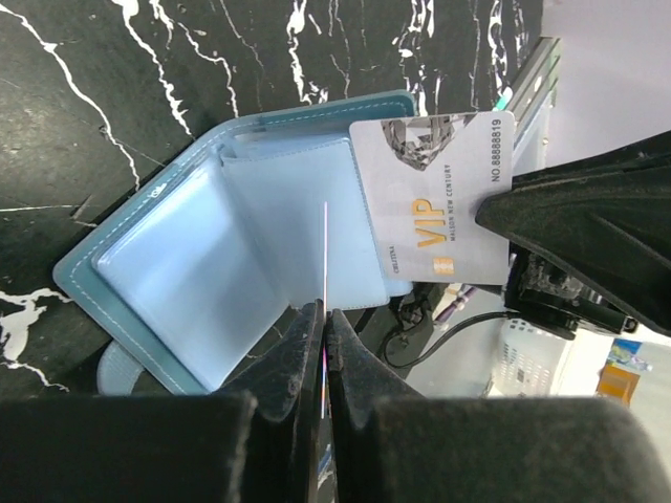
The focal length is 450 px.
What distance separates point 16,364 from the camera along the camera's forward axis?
5.67 inches

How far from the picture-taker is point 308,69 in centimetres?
21.5

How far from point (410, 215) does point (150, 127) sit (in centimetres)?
10.2

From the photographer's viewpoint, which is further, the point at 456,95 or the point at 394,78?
the point at 456,95

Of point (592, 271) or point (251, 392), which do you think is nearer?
point (251, 392)

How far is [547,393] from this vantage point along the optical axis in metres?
0.704

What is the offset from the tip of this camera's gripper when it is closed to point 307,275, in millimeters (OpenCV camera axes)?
(-8, -8, 57)

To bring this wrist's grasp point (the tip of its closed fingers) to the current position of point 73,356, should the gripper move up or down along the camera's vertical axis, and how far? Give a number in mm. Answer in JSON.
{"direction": "down", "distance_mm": 19}

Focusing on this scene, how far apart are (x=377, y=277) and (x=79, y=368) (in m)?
0.124

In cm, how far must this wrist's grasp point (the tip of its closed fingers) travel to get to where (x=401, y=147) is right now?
6.2

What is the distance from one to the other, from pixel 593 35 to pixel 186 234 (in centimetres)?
52.3

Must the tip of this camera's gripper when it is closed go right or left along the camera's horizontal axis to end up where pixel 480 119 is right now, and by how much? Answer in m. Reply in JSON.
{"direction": "right", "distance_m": 0.050}

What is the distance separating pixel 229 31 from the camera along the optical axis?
174 mm

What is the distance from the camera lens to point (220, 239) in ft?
0.628

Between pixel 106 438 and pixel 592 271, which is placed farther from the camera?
pixel 592 271

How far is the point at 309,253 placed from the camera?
0.197 meters

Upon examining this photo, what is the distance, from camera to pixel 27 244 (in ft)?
0.450

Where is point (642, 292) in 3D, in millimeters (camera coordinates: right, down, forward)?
(109, 15, 161)

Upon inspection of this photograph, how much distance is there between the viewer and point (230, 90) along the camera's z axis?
182 mm

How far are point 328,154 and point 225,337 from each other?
0.096 m

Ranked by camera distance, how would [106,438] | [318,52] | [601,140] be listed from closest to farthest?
[106,438] < [318,52] < [601,140]

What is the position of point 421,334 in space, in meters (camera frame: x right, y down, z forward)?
(0.083, 0.080, 0.438)

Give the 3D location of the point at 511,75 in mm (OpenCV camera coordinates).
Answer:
(171, -171, 443)

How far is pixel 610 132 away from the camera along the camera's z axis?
566 millimetres

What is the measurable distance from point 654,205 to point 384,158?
8.7cm

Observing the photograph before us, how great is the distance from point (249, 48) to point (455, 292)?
37.3 centimetres

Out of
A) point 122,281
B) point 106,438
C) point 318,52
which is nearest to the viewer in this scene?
point 106,438
